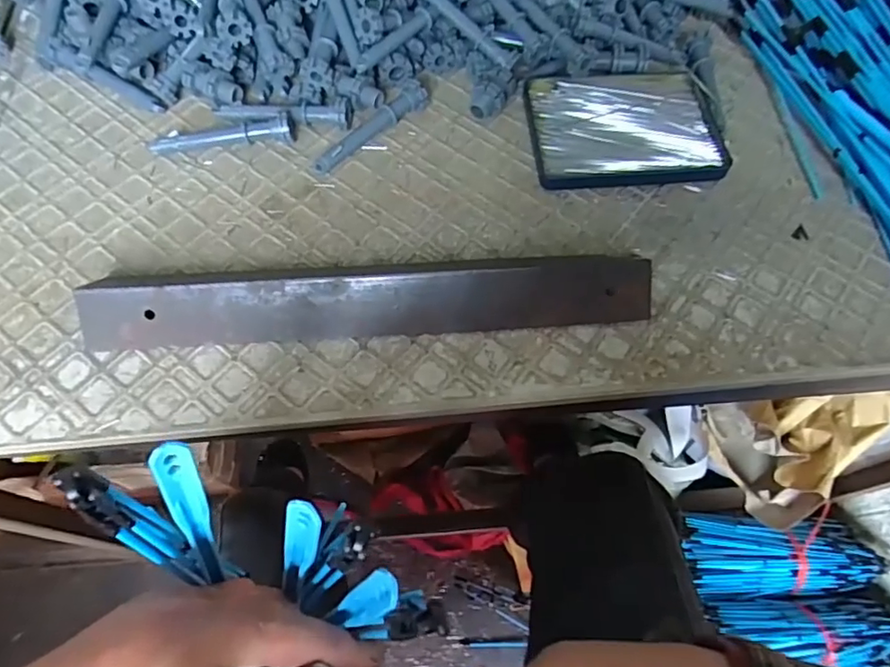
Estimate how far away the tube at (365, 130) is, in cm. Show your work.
Endpoints: (314, 171), (425, 88)
Physical size ≈ 9.3 cm
Size in pixels = √((425 - 314)² + (171 - 88)²) = 139 px
Focal length ≈ 560 px
Distance from the camera = focal length · physical size / size in pixels = 560 · 9.3 / 139 = 37.5 cm
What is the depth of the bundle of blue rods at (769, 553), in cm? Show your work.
Endpoints: (685, 555), (883, 564)
Physical size ≈ 29.8 cm
Size in pixels = √((883 - 685)² + (564 - 555)²) = 198 px
Distance from the camera = focal length · physical size / size in pixels = 560 · 29.8 / 198 = 84.3 cm
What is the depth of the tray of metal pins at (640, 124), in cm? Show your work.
Endpoints: (529, 134), (718, 126)
Physical size ≈ 13.3 cm
Size in pixels = √((718 - 529)² + (134 - 126)²) = 189 px
Distance from the camera = focal length · physical size / size in pixels = 560 · 13.3 / 189 = 39.4 cm
